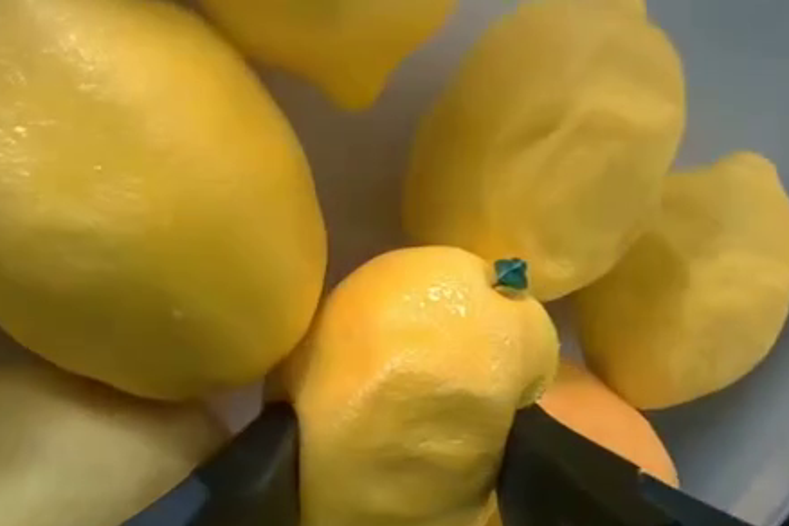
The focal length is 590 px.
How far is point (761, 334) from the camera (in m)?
0.14
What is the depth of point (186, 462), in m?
0.09
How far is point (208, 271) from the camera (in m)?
0.08
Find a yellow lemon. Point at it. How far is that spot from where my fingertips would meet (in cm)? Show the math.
Where the fingertips would meet: pixel (411, 425), depth ≈ 10.9 cm
Yellow lemon: pixel (553, 123), depth ≈ 10.5 cm
Forward = object depth - fingertip depth = 10.5 - 10.9 = -0.4 cm
Right of the fingertips ≈ 2.5 cm
Down from the fingertips ≈ -5.5 cm
Total distance = √(forward² + right² + down²) = √((-0.4)² + 2.5² + (-5.5)²) = 6.1 cm
